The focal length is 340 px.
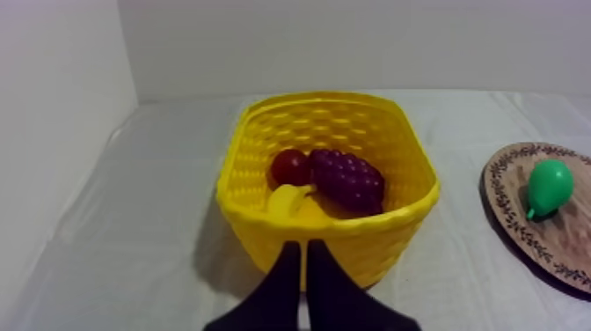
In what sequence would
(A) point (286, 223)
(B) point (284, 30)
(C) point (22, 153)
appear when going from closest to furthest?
(A) point (286, 223)
(C) point (22, 153)
(B) point (284, 30)

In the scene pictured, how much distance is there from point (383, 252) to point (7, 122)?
17.78 inches

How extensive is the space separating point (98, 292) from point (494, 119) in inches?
26.30

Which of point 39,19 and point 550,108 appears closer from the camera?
point 39,19

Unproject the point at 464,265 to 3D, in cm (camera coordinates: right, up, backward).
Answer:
(17.5, -10.0, -31.1)

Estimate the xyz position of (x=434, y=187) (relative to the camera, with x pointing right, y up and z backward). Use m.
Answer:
(0.108, -0.014, -0.249)

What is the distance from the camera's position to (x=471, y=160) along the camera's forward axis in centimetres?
44.6

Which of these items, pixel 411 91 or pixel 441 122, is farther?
pixel 411 91

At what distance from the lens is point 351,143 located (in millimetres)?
431

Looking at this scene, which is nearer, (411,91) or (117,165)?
(117,165)

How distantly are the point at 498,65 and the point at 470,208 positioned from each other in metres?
0.46

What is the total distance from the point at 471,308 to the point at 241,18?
603 mm

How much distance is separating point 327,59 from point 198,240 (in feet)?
1.47

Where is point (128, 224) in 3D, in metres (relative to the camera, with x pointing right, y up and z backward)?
(-0.220, -0.073, -0.407)

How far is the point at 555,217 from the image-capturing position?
1.092 feet

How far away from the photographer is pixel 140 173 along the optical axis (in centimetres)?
49.9

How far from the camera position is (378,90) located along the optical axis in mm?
683

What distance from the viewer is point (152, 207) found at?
43.1cm

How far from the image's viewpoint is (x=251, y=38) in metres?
0.63

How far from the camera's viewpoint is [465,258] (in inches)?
12.47

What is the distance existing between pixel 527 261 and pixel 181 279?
1.227 ft

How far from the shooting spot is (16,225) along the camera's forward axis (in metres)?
0.32

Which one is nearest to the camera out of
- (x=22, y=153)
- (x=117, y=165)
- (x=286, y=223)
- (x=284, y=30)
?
(x=286, y=223)
